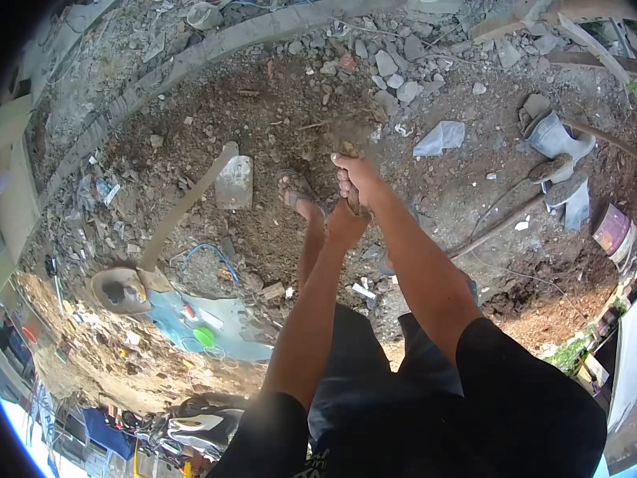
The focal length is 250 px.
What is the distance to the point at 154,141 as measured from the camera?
83.7cm

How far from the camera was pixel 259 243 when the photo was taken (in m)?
1.05

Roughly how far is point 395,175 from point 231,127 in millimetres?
670

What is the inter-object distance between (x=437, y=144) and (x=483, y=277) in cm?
78.2

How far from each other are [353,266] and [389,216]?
2.251ft

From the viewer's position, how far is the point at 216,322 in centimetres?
131.5

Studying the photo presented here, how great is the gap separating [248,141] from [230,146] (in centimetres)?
7.1

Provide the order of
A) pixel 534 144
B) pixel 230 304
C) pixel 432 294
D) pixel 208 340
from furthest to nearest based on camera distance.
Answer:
pixel 208 340 → pixel 230 304 → pixel 534 144 → pixel 432 294

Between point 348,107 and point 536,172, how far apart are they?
2.828 ft

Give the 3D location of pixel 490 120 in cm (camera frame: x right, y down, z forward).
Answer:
(67.6, -49.2, 72.0)

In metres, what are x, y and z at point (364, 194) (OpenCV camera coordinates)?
(0.086, -0.084, 0.447)

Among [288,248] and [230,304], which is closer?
[288,248]

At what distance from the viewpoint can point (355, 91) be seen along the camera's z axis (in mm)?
760

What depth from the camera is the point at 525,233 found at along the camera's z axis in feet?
2.99

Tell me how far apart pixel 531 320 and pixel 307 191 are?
1772 millimetres

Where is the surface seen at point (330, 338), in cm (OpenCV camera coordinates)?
(1.7, 16.5, 38.3)

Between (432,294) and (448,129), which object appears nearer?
(432,294)

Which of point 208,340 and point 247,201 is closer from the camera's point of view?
point 247,201

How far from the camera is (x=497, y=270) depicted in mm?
1034

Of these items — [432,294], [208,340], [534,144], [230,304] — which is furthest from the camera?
[208,340]

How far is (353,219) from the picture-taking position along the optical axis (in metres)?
0.47

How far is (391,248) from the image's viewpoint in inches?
16.05

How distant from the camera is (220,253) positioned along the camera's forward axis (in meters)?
1.03
